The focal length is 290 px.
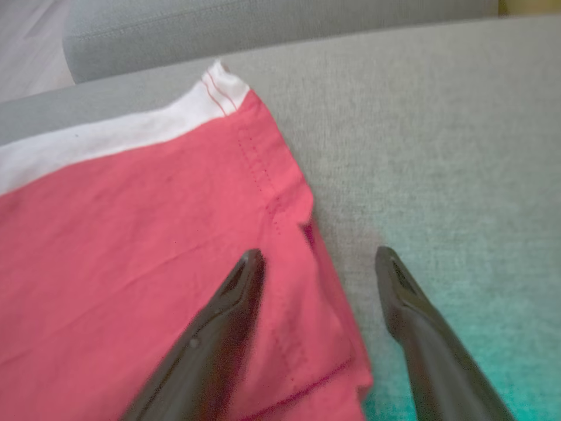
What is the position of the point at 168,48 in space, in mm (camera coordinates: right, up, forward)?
(-133, 193, 372)

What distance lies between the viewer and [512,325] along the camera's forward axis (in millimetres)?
70

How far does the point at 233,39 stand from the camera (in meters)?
0.355

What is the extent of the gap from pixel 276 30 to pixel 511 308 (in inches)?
14.08

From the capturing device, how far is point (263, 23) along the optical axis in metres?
0.336

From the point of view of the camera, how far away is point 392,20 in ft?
1.005

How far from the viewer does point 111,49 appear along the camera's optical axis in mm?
377

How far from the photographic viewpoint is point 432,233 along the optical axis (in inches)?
3.51

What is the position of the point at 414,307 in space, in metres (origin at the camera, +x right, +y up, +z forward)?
(0.037, -0.027, 0.074)

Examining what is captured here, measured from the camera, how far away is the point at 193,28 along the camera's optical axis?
357mm

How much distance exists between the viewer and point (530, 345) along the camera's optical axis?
0.066m

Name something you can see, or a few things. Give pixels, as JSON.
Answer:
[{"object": "stitched hem", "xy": [273, 175]}]
